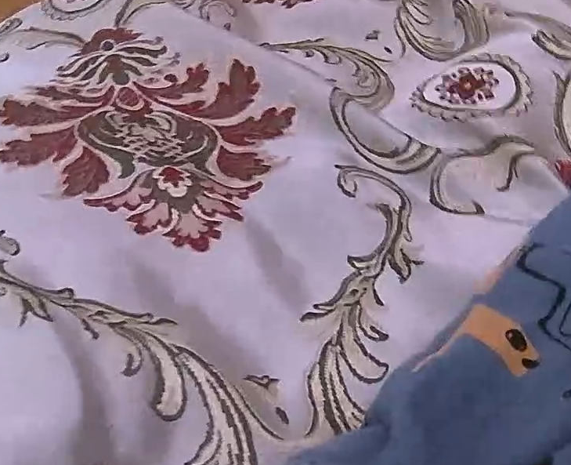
### What is the depth value of point (316, 360) (centimeters)?
21.6

### What distance separates point (193, 451) from the camera (centimeters)?
16.2

### Estimate how far point (467, 33) lies from point (529, 440) in the physical scene. Measure in centimeters.
30.1

### I want to know how far point (337, 81) is from the camera. Measure in centimeters.
37.4

### Can you tell how far point (229, 206) is from the camera (centimeters)?
28.2

